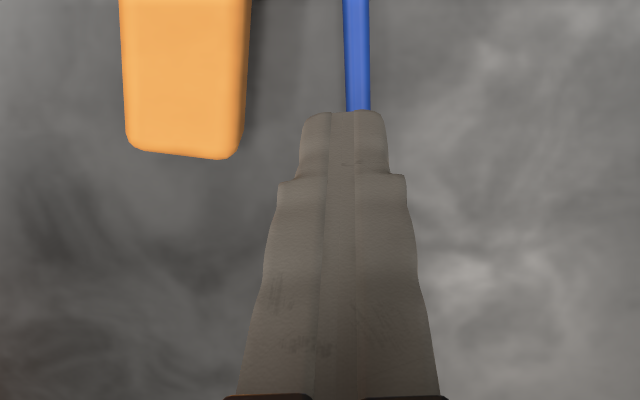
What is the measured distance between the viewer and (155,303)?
31.1cm

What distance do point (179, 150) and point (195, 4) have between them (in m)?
0.057

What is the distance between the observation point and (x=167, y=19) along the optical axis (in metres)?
0.207

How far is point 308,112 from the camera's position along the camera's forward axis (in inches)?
9.96

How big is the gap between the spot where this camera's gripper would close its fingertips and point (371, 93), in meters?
0.086

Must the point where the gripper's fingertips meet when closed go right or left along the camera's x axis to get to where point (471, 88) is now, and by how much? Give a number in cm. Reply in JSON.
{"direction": "right", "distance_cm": 5.5}

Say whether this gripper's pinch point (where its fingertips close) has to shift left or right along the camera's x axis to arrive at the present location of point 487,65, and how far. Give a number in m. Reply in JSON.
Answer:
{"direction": "right", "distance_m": 0.060}

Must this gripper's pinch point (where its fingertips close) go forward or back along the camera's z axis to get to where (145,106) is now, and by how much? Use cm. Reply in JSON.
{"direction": "forward", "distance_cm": 5.7}

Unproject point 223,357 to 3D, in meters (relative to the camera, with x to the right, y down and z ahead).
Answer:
(-0.053, 0.086, 0.330)

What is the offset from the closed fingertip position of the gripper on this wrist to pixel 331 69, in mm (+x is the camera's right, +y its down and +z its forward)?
(-2, -36, 76)

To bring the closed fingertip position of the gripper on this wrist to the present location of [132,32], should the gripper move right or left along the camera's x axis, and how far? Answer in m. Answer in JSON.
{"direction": "left", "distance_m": 0.072}

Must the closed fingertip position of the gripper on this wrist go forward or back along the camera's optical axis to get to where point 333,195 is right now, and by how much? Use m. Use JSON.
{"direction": "back", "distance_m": 0.042}

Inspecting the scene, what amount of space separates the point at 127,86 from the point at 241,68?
0.140ft

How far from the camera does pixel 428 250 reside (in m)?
0.288

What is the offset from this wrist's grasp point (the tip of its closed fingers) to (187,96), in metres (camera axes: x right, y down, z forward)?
(-0.056, -0.021, 0.054)

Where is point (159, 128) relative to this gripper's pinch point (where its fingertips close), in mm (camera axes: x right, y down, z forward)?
(-68, -10, 61)

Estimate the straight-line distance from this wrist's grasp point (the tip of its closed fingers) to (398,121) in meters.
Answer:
0.092

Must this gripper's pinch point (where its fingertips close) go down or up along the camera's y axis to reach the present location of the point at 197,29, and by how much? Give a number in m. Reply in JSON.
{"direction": "up", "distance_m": 0.042}

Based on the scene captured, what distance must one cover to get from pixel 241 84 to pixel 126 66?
42 millimetres

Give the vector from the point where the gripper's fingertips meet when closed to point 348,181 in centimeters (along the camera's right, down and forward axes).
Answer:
(-0.1, 1.3, -3.8)
